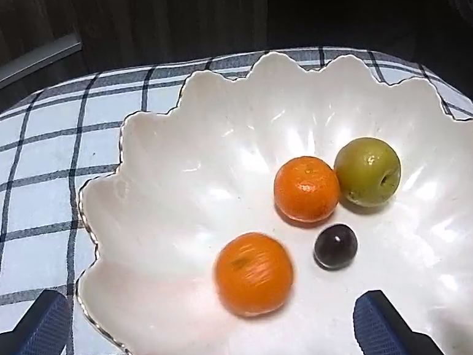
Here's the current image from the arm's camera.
Q: If the image is read out row by row starting from the top, is the large orange mandarin seen at (254,272) reached after the green round fruit seen at (367,164)? Return JSON.
A: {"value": "yes"}
Q: If a person looks straight into the lens, is the green round fruit seen at (367,164) on their left side relative to the large orange mandarin seen at (254,272)? Return JSON.
A: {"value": "yes"}
Q: Numbering the items starting from the image's left edge, which gets number 1, the green round fruit seen at (367,164) or the large orange mandarin seen at (254,272)? Return JSON.
A: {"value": "the large orange mandarin"}
Q: Which of the green round fruit seen at (367,164) or the large orange mandarin seen at (254,272) sits with a smaller gap to the image's lower border? Return JSON.
A: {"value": "the large orange mandarin"}
